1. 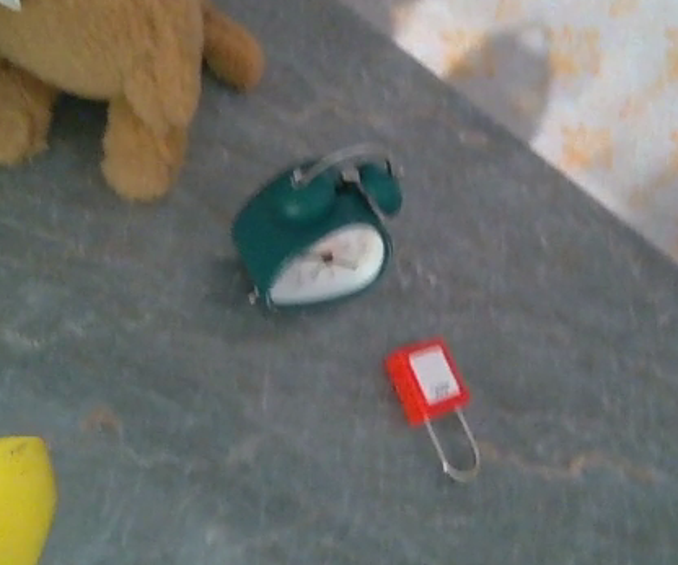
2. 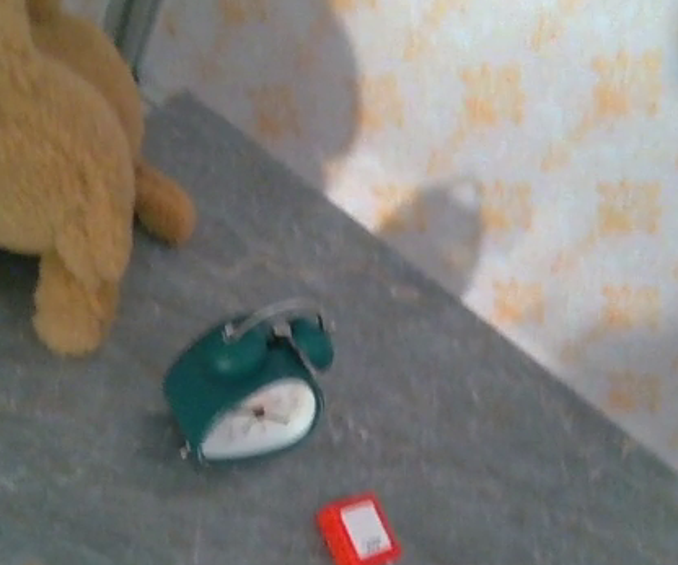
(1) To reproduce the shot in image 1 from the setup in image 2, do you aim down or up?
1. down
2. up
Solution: 1
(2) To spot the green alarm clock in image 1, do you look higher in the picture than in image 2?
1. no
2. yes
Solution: 2
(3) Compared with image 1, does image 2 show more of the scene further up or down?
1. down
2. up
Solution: 2
